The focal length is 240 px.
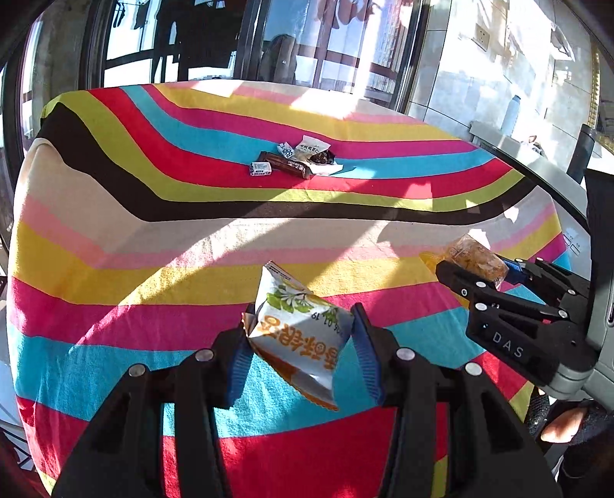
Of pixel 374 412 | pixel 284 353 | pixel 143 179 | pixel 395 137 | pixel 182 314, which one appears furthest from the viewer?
pixel 395 137

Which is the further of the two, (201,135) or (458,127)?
(458,127)

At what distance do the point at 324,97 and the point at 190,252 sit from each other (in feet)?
1.332

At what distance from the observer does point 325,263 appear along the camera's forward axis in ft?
0.804

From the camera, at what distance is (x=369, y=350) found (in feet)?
0.272

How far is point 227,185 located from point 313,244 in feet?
0.574

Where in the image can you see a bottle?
(512, 114)

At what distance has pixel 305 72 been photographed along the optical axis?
2.227 ft

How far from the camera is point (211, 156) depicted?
1.169 ft

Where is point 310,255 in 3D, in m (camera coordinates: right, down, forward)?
(0.003, 0.007, 0.251)

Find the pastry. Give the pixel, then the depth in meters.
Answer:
[475,261], 0.143 meters

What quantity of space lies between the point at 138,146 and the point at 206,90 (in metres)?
0.211

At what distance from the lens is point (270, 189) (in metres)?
0.357

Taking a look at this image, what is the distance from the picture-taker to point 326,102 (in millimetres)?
425

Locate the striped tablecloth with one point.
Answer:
(153,236)

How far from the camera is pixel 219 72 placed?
1.224 meters

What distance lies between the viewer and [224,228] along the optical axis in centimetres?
26.1

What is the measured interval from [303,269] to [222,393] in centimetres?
17.5

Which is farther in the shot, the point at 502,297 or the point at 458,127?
the point at 458,127

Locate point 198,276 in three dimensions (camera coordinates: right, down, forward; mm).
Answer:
(-99, 25, 200)
